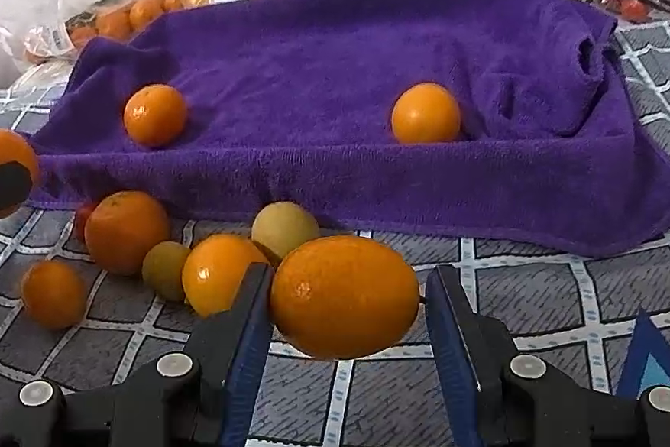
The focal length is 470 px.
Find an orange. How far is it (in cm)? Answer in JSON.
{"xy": [344, 297], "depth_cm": 10.3}
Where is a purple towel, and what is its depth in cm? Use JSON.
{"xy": [293, 83], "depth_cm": 30.3}
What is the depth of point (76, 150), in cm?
27.4
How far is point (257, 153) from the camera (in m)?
0.192
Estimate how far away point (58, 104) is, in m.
0.289
